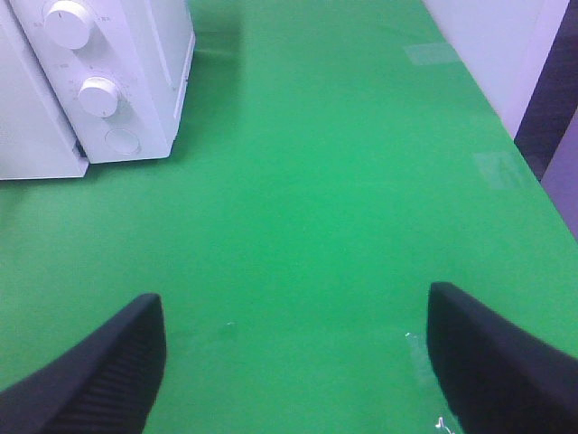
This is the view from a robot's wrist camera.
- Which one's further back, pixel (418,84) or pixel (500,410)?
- It would be pixel (418,84).
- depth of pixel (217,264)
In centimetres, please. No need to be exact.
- Somewhere near 43 cm.
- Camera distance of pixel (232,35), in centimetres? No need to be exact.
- Approximately 72 cm.
